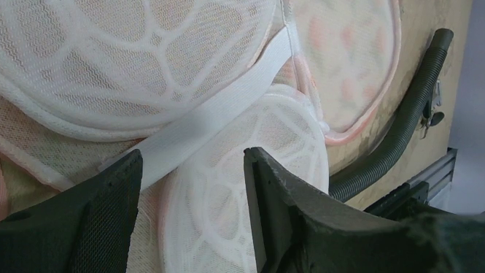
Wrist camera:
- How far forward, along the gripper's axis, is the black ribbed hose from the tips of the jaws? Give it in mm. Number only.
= 64
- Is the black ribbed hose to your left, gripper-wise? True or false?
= False.
